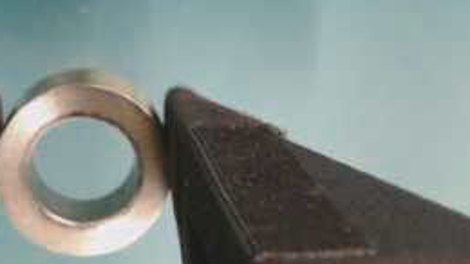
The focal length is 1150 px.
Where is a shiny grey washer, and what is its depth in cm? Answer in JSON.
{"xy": [71, 225], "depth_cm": 15.7}
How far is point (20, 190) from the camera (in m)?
0.16
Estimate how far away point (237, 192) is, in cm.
11.6
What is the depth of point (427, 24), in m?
0.22
